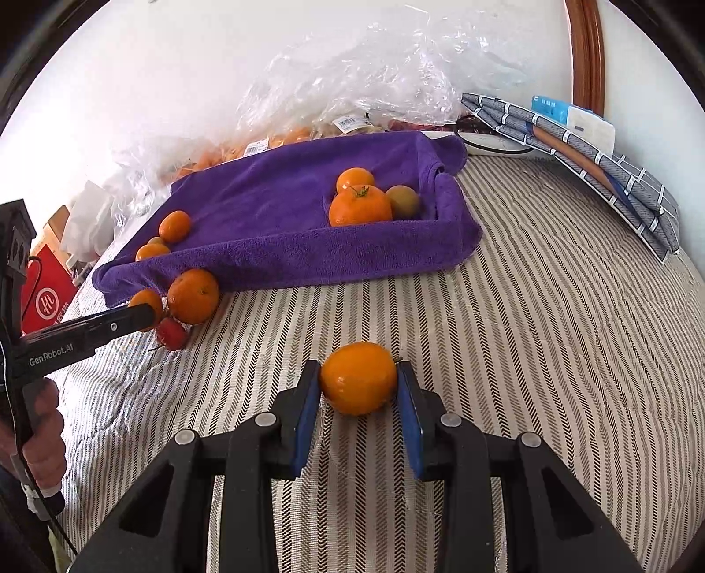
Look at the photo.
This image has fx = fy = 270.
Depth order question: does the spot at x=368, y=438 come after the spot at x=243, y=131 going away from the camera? no
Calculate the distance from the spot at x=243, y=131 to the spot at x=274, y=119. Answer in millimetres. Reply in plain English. A straight line from the spot at x=243, y=131 to the spot at x=274, y=119 would be 66 millimeters long.
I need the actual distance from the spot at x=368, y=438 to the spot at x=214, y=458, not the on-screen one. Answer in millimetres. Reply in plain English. A straight line from the spot at x=368, y=438 to the spot at x=214, y=458 would be 69 millimeters long.
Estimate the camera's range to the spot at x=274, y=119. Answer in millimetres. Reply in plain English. In this image, the depth of the spot at x=274, y=119 is roughly 377 millimeters.
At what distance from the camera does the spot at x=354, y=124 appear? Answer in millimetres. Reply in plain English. The picture puts the spot at x=354, y=124 at a depth of 331 millimeters.
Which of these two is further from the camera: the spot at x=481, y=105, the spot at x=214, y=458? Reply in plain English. Comparing the spot at x=214, y=458 and the spot at x=481, y=105, the more distant object is the spot at x=481, y=105.
